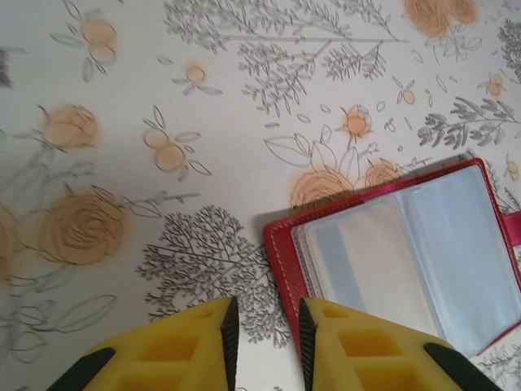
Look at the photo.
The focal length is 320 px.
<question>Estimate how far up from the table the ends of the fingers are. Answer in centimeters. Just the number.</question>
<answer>4.3</answer>
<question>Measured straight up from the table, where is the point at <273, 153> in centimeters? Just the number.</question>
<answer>0.0</answer>
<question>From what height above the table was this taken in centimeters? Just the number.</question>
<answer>13.4</answer>
